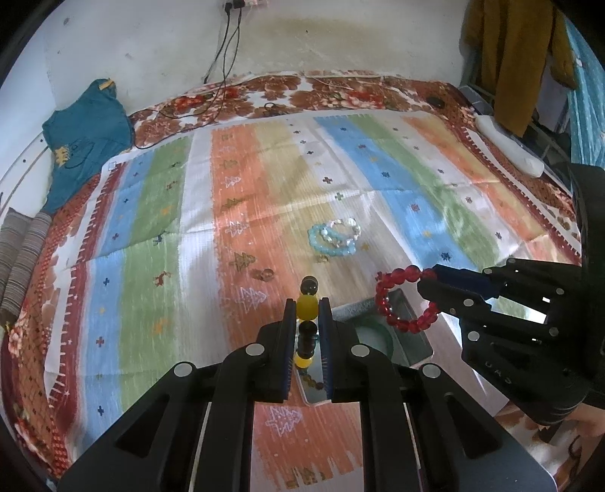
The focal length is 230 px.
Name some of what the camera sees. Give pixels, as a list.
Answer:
- metal tray (414, 333)

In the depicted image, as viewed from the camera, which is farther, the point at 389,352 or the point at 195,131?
the point at 195,131

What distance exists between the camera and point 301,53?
0.717 m

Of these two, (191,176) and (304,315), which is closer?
(304,315)

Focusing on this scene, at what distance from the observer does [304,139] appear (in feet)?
1.827

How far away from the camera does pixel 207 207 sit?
40.6cm

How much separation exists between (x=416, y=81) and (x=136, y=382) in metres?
1.427

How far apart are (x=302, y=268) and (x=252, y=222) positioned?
12.4 cm

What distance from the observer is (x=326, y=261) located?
1.140 feet

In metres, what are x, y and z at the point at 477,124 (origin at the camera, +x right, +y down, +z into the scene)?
(0.793, -0.582, 0.747)

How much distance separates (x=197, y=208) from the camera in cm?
40.3

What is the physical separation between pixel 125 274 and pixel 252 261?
0.776ft

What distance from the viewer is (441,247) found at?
14.45 inches

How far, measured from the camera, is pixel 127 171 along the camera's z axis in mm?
497

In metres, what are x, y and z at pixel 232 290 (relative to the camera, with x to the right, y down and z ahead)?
(-0.103, 0.057, 0.309)

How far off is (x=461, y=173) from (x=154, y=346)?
2.566 feet

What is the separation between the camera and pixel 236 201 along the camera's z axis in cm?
41.5

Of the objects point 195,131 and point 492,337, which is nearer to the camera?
point 492,337
